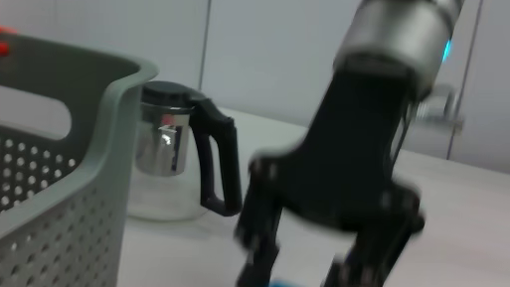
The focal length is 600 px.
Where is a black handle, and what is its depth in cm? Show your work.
Position in the image: (208, 122)
Edges: (209, 99), (225, 216)
Size in pixels = √((225 - 209)² + (216 - 99)²) = 118 px
Real size ≈ 10.8 cm
Depth = focal length · real size / size in pixels = 600 · 10.8 / 118 = 54.9 cm
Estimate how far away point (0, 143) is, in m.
0.41
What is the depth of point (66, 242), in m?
0.27
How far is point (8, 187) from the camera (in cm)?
40.8
